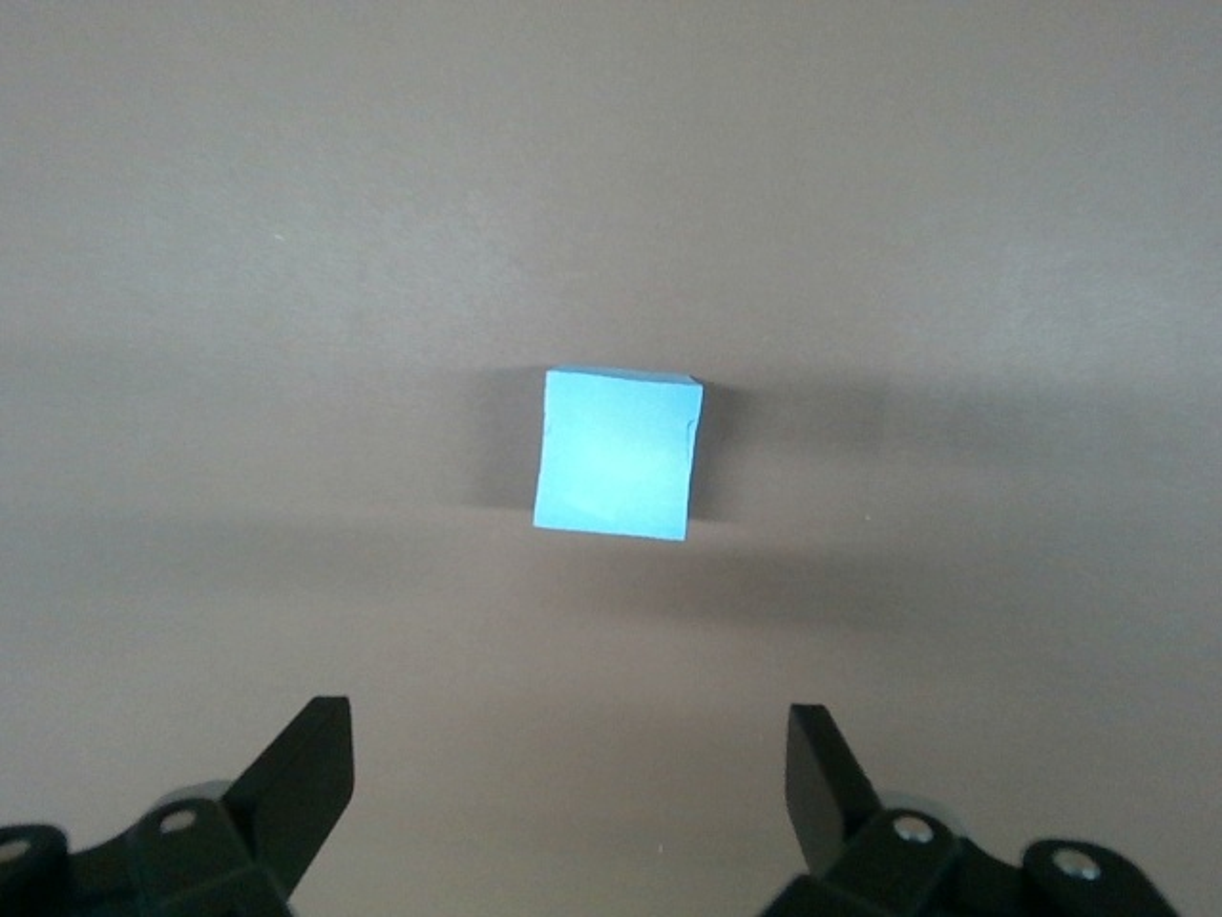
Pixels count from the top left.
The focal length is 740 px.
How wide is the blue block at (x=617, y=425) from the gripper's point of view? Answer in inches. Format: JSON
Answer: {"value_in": 2.2}
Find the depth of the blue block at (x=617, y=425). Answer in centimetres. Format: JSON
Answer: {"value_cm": 28.3}
